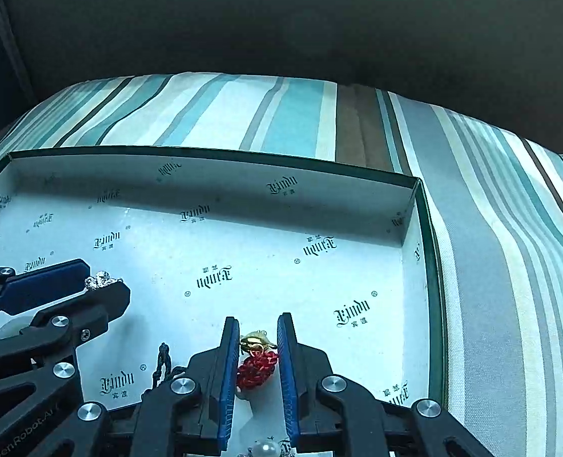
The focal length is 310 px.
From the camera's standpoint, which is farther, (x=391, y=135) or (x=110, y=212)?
(x=391, y=135)

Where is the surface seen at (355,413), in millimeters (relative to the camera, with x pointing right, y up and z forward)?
(19, -44, 64)

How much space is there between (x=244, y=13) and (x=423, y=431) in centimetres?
64.0

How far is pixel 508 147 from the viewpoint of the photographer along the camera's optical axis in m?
0.297

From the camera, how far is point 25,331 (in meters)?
0.076

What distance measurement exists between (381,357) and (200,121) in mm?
239

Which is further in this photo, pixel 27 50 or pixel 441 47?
pixel 27 50

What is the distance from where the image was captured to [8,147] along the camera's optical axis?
0.301 meters

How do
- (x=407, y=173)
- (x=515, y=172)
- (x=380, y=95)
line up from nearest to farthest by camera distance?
(x=407, y=173), (x=515, y=172), (x=380, y=95)

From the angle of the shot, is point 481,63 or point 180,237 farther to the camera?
point 481,63

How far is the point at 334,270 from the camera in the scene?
0.160 meters

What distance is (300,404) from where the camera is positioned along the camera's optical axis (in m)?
0.070

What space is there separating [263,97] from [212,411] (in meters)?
0.295

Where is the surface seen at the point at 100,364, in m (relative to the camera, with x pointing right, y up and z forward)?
(-0.088, -0.066, 0.122)

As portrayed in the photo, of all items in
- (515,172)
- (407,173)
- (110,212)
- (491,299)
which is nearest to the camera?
(491,299)

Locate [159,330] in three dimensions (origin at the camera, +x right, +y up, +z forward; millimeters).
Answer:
(-59, -49, 136)

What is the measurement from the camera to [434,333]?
0.107 metres

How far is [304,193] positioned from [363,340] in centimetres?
8.9

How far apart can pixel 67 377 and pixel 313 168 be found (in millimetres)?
150

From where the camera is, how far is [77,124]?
316mm

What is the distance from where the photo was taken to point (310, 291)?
15.2 cm

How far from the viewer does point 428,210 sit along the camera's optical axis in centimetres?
14.3

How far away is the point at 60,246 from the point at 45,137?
250mm
